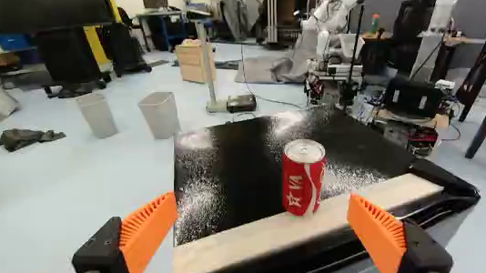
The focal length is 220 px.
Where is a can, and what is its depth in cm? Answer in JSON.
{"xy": [302, 178], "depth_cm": 28.7}
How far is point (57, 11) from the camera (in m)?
2.772
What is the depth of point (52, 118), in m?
2.662
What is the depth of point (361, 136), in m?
0.509
